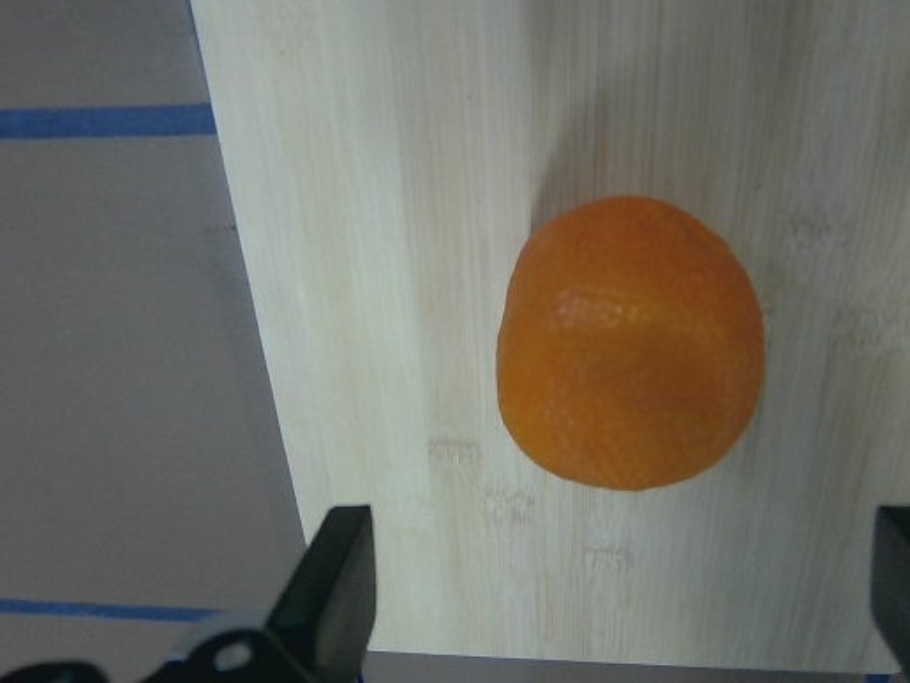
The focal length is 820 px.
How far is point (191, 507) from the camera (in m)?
0.310
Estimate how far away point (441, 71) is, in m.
0.202
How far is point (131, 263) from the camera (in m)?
0.252
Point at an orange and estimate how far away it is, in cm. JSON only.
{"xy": [630, 355], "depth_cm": 18.0}
